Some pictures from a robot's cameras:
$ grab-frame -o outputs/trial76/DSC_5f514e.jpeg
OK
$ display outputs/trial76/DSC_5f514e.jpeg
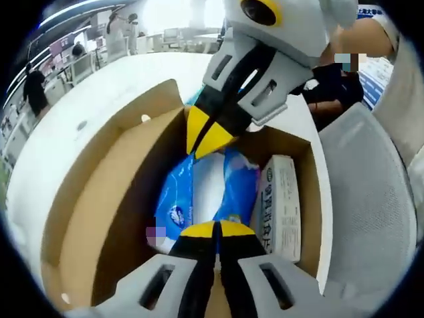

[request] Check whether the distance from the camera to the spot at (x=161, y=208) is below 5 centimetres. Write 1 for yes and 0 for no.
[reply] 0
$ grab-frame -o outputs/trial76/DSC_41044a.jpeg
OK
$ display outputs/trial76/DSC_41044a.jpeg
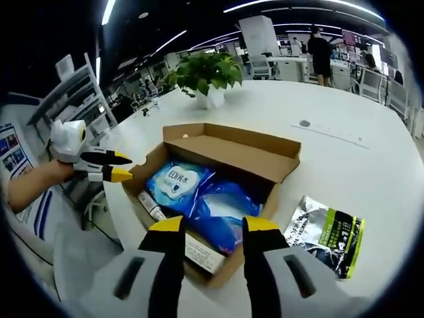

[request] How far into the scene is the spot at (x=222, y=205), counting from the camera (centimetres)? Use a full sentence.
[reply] Judging by eye, the spot at (x=222, y=205) is 20.4 centimetres from the camera.
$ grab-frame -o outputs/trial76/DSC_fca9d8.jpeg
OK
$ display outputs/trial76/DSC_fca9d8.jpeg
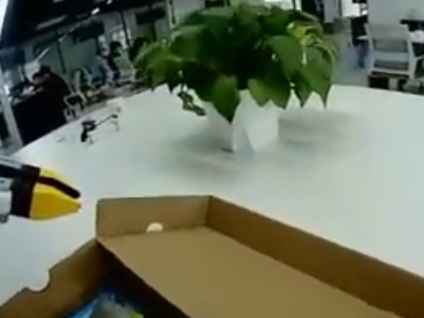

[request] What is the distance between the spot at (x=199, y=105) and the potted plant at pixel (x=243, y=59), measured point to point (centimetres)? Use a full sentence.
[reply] Going straight from the spot at (x=199, y=105) to the potted plant at pixel (x=243, y=59) covers 25.2 centimetres.
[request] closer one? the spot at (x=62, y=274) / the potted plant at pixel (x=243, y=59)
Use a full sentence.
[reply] Of the spot at (x=62, y=274) and the potted plant at pixel (x=243, y=59), the lower depth value goes to the spot at (x=62, y=274).
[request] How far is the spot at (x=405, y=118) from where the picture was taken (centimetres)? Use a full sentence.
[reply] Seen from the camera, the spot at (x=405, y=118) lies at a depth of 70.4 centimetres.
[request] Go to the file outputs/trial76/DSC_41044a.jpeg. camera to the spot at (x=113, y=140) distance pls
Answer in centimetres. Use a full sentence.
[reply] The spot at (x=113, y=140) lies at roughly 90.5 centimetres from the camera.
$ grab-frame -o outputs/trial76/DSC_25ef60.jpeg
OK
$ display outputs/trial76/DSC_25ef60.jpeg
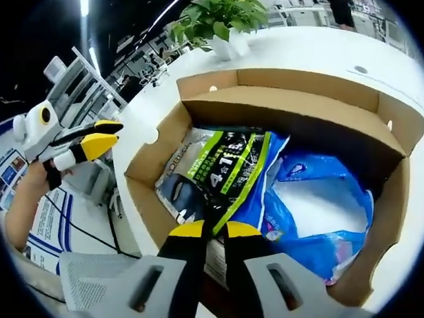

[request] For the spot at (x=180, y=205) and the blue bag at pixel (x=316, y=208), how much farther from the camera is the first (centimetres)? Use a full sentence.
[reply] The extra depth of the spot at (x=180, y=205) over the blue bag at pixel (x=316, y=208) is 8.3 centimetres.
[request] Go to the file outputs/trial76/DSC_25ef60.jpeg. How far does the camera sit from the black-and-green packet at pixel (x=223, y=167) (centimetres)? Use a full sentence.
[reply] The depth at the black-and-green packet at pixel (x=223, y=167) is 15.3 centimetres.
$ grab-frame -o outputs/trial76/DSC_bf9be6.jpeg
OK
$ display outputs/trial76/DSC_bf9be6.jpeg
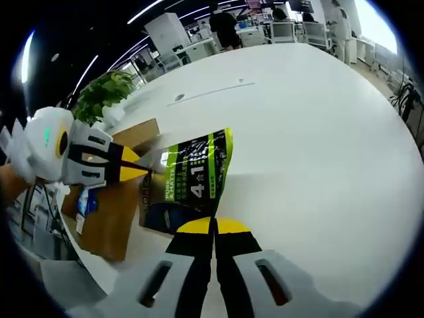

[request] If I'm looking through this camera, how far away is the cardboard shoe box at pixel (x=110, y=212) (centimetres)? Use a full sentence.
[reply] The camera sees the cardboard shoe box at pixel (x=110, y=212) at a depth of 16.6 centimetres.
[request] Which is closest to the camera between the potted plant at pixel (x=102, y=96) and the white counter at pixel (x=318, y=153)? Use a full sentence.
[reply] Between the potted plant at pixel (x=102, y=96) and the white counter at pixel (x=318, y=153), the one more in the foreground is the white counter.
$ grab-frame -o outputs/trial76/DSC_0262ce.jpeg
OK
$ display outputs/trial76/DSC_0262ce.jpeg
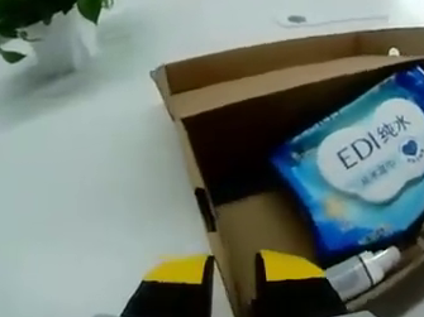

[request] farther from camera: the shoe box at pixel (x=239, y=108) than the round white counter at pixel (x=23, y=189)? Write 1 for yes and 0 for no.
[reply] 0
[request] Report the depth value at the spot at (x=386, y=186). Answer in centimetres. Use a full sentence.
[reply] From the viewpoint of this photo, the spot at (x=386, y=186) is 17.1 centimetres away.
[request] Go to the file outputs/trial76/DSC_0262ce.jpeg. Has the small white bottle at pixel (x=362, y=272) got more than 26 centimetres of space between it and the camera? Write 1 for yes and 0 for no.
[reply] 0
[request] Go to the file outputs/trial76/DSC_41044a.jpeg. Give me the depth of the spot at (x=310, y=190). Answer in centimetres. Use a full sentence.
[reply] The spot at (x=310, y=190) appears at a camera distance of 22.0 centimetres.
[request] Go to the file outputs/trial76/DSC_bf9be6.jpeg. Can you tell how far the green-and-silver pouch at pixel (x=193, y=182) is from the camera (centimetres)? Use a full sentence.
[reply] The camera sees the green-and-silver pouch at pixel (x=193, y=182) at a depth of 14.9 centimetres.
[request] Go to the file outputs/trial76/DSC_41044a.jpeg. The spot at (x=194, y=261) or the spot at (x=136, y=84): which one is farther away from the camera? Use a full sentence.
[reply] Comparing how far the spot at (x=194, y=261) and the spot at (x=136, y=84) are from the camera, the farther is the spot at (x=136, y=84).
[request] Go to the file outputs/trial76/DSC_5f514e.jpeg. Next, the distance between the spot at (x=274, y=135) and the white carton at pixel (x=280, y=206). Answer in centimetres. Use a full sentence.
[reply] Measured in 3D, the distance from the spot at (x=274, y=135) to the white carton at pixel (x=280, y=206) is 7.5 centimetres.
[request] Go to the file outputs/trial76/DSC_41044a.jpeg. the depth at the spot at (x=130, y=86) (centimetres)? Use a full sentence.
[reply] The distance from the camera to the spot at (x=130, y=86) is 490.2 centimetres.
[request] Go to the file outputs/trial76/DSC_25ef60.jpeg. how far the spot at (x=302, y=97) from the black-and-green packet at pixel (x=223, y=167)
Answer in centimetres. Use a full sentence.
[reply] The 3D distance between the spot at (x=302, y=97) and the black-and-green packet at pixel (x=223, y=167) comes to 15.1 centimetres.
